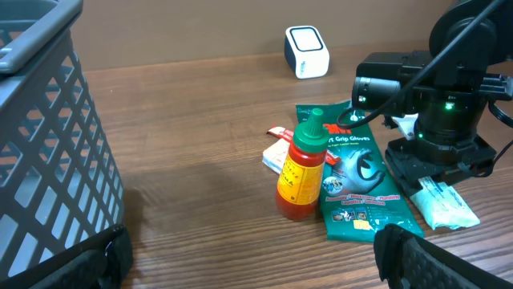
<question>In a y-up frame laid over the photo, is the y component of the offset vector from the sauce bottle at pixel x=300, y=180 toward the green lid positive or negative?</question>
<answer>positive</answer>
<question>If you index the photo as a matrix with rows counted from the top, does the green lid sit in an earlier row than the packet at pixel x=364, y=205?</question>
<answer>yes</answer>
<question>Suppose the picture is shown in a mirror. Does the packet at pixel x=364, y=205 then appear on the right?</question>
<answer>no</answer>
